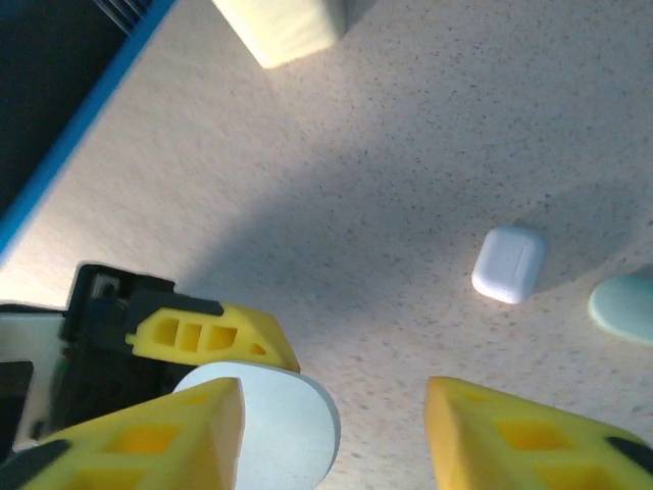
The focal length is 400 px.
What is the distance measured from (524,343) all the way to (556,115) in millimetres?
200

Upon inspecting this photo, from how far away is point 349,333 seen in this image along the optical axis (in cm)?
34.8

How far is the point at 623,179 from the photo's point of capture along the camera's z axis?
0.311 metres

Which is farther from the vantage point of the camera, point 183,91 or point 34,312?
point 183,91

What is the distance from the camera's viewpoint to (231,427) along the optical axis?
84mm

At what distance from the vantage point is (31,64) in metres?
0.559

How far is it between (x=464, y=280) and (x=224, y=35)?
464 millimetres

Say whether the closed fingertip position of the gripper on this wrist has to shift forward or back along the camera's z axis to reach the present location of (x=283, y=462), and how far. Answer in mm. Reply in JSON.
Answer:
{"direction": "forward", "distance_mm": 35}

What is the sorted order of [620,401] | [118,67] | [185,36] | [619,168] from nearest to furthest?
[620,401] → [619,168] → [185,36] → [118,67]

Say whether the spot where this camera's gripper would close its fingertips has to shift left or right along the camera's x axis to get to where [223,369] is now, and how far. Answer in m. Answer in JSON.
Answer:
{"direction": "left", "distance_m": 0.038}

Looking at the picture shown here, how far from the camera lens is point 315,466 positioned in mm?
127

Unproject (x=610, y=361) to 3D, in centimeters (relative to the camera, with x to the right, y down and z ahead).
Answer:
(19.7, 7.9, 27.6)

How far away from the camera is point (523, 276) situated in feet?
0.966

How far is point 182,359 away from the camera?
152mm

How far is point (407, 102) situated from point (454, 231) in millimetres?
149

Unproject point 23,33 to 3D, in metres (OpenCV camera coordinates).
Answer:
(-0.414, -0.294, 0.539)

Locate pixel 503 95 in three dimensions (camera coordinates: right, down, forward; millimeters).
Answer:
(164, -144, 371)

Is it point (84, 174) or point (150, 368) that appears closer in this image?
point (150, 368)

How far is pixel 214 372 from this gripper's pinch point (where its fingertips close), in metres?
0.063

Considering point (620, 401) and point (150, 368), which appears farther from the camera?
point (620, 401)

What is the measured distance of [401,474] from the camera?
0.979ft

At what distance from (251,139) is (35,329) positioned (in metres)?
0.347

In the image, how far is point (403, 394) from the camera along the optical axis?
0.316 m

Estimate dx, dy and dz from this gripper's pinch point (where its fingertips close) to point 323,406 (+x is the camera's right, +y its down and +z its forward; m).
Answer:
(-0.003, 0.016, 0.036)

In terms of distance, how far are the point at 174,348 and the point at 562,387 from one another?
26.6 cm

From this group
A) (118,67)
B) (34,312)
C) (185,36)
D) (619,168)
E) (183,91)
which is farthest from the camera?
(118,67)

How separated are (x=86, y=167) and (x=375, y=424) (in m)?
0.518
